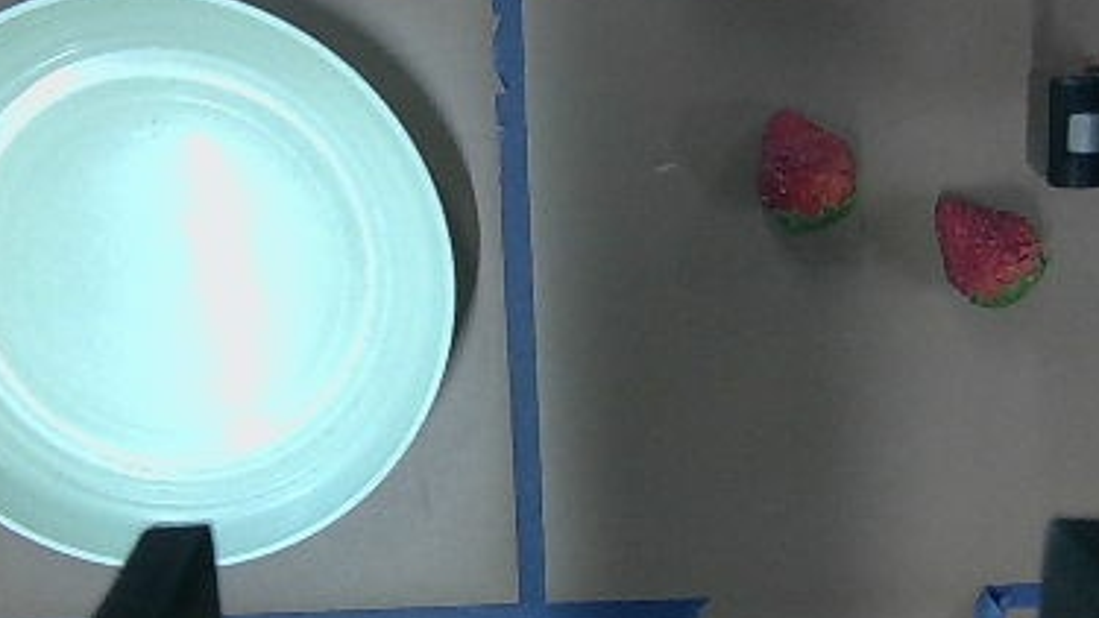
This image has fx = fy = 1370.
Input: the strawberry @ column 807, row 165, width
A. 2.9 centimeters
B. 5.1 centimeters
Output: A.
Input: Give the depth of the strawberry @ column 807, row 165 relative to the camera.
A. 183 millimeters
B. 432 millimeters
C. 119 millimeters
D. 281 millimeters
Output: B.
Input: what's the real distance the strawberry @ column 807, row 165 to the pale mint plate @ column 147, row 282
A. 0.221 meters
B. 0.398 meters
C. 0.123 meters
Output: A.
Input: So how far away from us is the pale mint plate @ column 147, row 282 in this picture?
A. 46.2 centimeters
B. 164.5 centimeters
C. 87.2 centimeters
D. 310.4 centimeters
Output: A.
